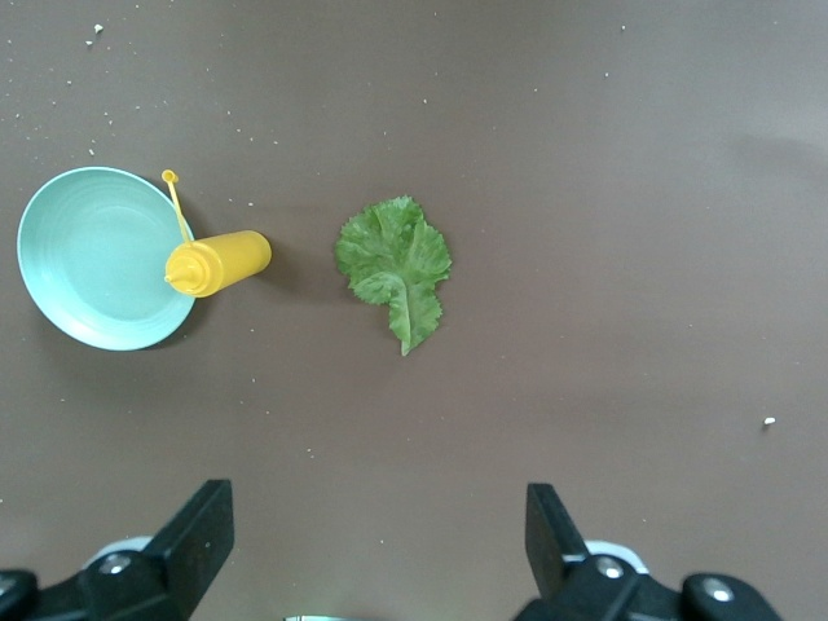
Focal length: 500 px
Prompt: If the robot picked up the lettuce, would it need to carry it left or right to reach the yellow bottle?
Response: left

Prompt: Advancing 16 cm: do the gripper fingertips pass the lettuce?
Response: nope

